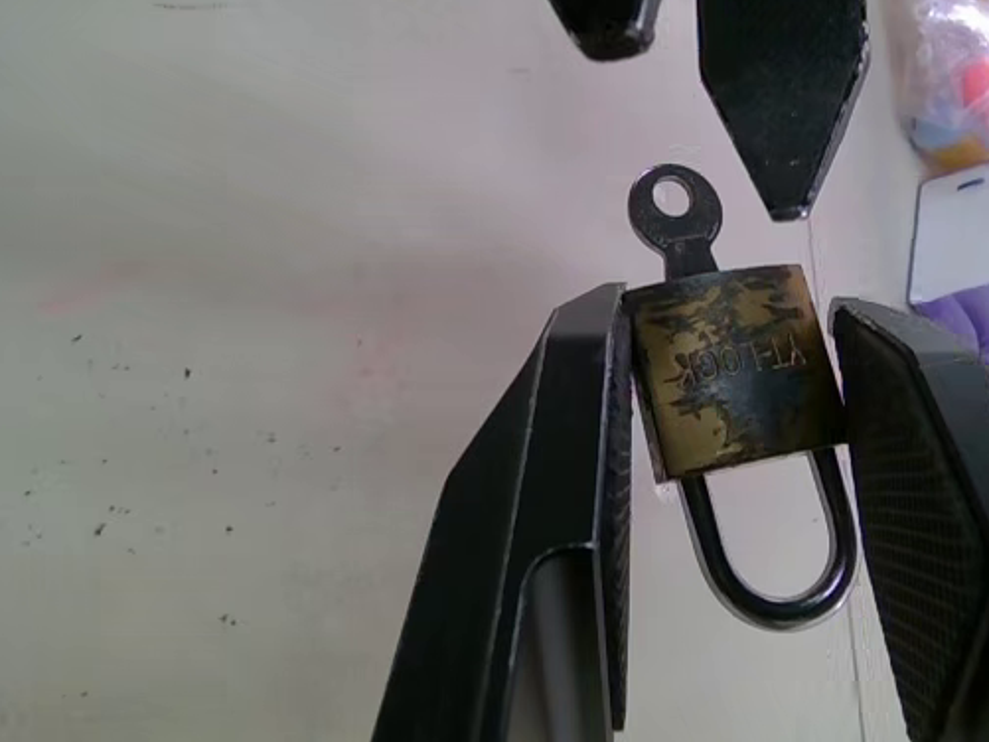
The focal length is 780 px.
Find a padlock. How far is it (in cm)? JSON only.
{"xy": [731, 360], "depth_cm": 9.7}
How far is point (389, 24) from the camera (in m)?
0.193
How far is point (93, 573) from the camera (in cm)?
11.9
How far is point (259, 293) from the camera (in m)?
0.151
